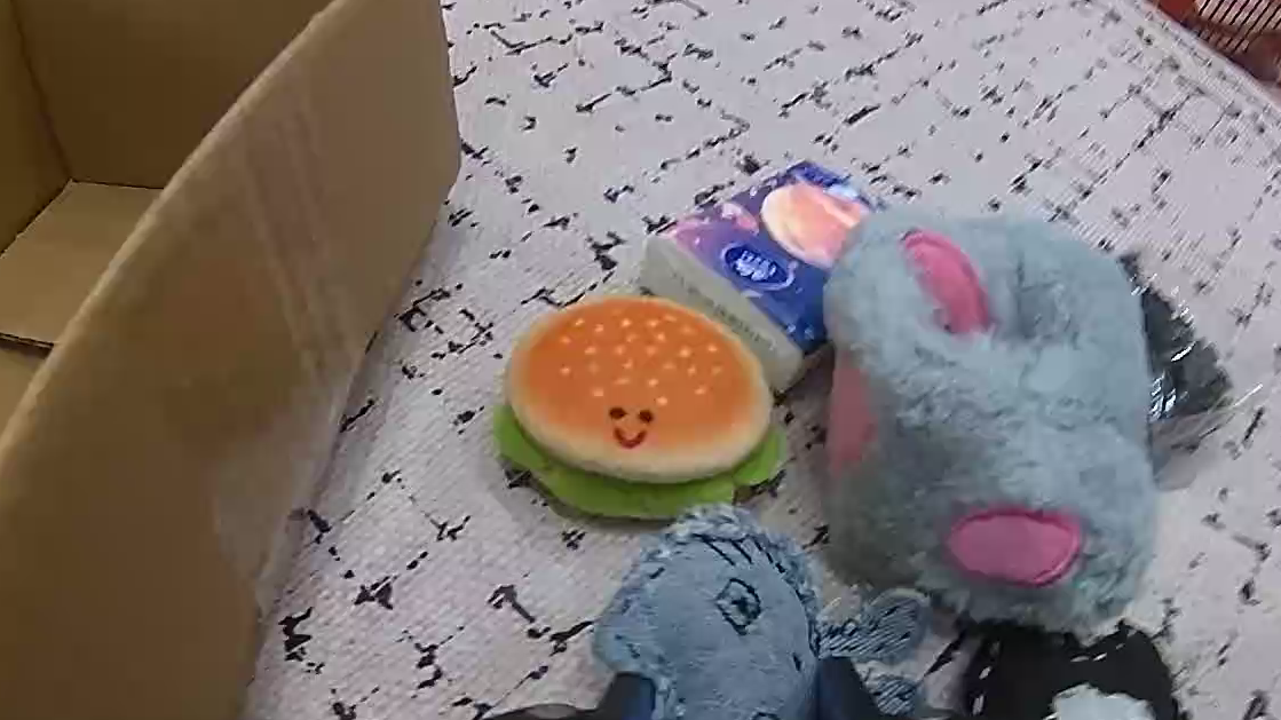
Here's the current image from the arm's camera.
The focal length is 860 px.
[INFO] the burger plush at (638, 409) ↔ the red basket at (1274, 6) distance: 0.530 m
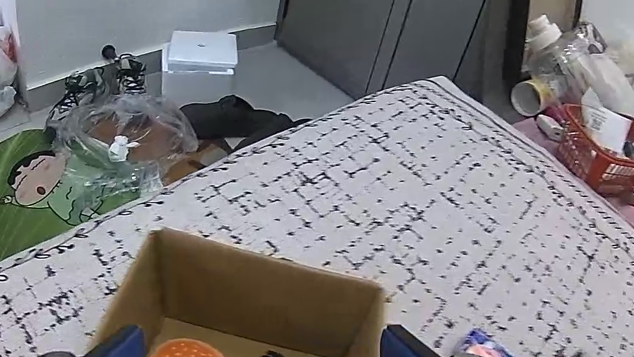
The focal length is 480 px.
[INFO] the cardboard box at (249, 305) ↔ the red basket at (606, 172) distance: 0.537 m
